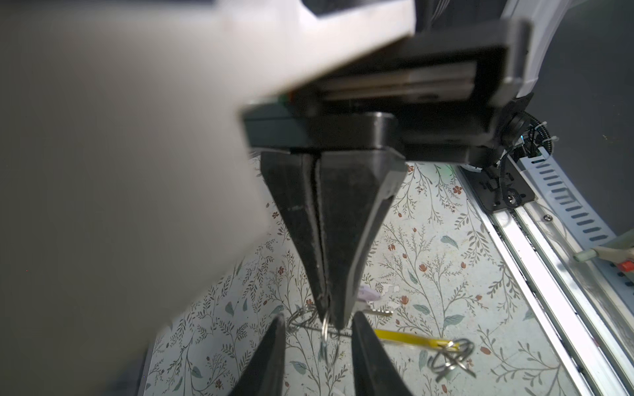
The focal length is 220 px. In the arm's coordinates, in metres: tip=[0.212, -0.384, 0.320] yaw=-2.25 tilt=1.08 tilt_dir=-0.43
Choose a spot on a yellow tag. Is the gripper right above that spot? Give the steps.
Yellow tag: at (408, 337)
Going straight down, the gripper lands at: (401, 340)
Error right in the picture ≈ 0.010 m
Error up in the picture ≈ 0.003 m
Picture right, in the arm's axes = (cos(yaw), sin(yaw)) = (cos(-2.25), sin(-2.25)) = (-0.628, -0.778)
Picture up, in the arm's axes = (-sin(yaw), cos(yaw)) = (0.778, -0.628)
Move = error right × picture right + error up × picture up = 0.010 × (-0.628, -0.778) + 0.003 × (0.778, -0.628) = (-0.004, -0.010) m
Goal = tip + move = (0.212, -0.384) + (-0.004, -0.010) = (0.208, -0.394) m
Length of the move = √((-0.004)² + (-0.010)²) = 0.011 m
Lined up (within 0.02 m)? 0.011 < 0.02, so yes
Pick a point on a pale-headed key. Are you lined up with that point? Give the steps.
Pale-headed key: at (372, 310)
Going straight down, the gripper lands at: (401, 340)
Error right in the picture ≈ -0.038 m
Error up in the picture ≈ 0.040 m
Picture right, in the arm's axes = (cos(yaw), sin(yaw)) = (cos(-2.25), sin(-2.25)) = (-0.628, -0.778)
Picture up, in the arm's axes = (-sin(yaw), cos(yaw)) = (0.778, -0.628)
Move = error right × picture right + error up × picture up = -0.038 × (-0.628, -0.778) + 0.040 × (0.778, -0.628) = (0.055, 0.004) m
Goal = tip + move = (0.212, -0.384) + (0.055, 0.004) = (0.267, -0.380) m
Length of the move = √(0.055² + 0.004²) = 0.055 m
Lined up (within 0.02 m)? 0.055 ≥ 0.02, so no
